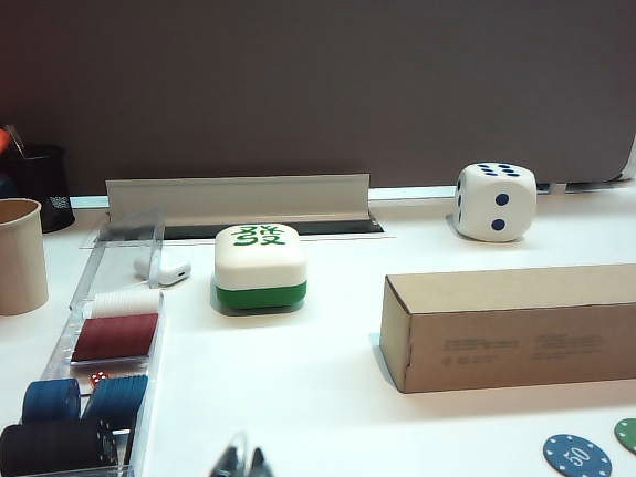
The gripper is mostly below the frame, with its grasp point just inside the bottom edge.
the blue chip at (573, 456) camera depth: 31.4 centimetres
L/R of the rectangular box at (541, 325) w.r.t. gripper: right
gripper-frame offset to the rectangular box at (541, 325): 18.5 centimetres right; 13.2 centimetres down; 23.2 centimetres forward
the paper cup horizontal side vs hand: left
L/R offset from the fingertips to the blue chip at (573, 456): 18.3 centimetres right
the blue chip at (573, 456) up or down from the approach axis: down
